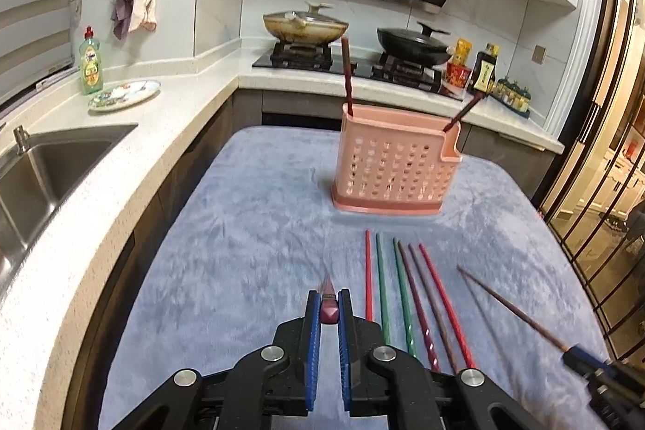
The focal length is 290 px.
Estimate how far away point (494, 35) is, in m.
1.086
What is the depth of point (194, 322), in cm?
26.4
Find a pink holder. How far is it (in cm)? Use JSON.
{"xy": [393, 169], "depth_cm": 38.7}
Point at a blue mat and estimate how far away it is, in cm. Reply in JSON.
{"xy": [244, 248], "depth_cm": 35.1}
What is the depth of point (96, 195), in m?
0.278
